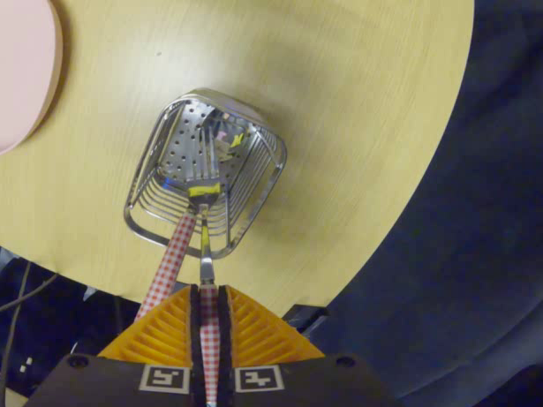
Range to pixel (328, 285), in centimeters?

38.6 centimeters

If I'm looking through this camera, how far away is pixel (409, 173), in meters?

0.307 meters

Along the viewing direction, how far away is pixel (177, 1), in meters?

0.181 meters

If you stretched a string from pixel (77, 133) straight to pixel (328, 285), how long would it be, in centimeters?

38.5 centimeters

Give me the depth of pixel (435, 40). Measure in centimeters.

22.6 centimeters

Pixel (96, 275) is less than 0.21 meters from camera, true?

no

